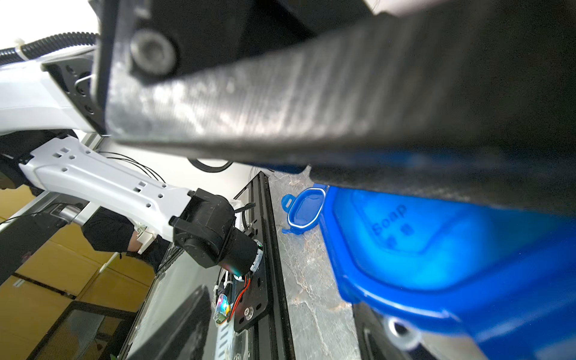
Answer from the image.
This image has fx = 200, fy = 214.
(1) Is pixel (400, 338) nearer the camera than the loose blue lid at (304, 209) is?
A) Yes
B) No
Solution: A
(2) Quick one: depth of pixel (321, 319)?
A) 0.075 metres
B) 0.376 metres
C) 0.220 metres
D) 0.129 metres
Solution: C
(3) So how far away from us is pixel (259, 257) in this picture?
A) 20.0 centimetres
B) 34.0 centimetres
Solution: B
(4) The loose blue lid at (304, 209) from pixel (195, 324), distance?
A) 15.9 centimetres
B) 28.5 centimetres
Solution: B
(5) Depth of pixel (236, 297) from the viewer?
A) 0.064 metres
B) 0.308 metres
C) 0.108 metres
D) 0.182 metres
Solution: B
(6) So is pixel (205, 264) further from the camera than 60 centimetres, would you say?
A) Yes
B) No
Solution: B
